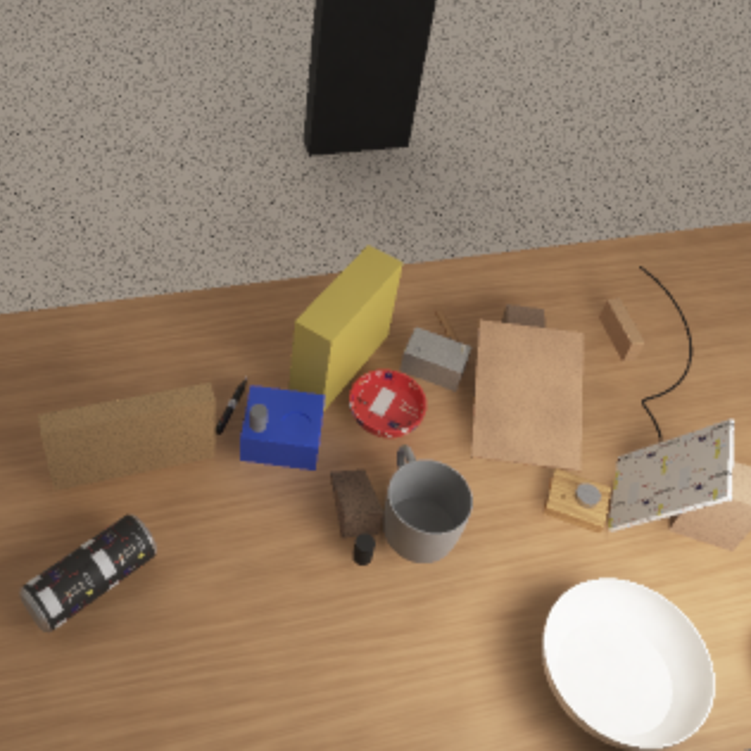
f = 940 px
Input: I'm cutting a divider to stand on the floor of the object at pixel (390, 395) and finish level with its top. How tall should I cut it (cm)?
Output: roughly 1.8 centimetres
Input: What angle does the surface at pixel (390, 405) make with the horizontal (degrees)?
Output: roughly 0°
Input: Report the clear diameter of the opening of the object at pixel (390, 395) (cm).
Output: roughly 8.9 centimetres
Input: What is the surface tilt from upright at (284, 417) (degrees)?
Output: roughly 83°
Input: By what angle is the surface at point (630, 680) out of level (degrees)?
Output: roughly 0°
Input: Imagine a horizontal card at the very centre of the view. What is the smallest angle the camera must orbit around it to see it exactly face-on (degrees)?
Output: roughly 39°
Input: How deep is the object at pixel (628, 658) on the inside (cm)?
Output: roughly 4.4 centimetres
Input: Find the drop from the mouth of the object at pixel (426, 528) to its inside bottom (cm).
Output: roughly 7.0 centimetres
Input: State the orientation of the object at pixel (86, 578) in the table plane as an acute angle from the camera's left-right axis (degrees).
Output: roughly 45°
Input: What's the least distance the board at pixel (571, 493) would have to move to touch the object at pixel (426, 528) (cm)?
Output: roughly 10.4 centimetres
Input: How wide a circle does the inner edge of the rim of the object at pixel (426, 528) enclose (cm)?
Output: roughly 8.7 centimetres
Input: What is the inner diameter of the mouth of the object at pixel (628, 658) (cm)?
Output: roughly 16.3 centimetres
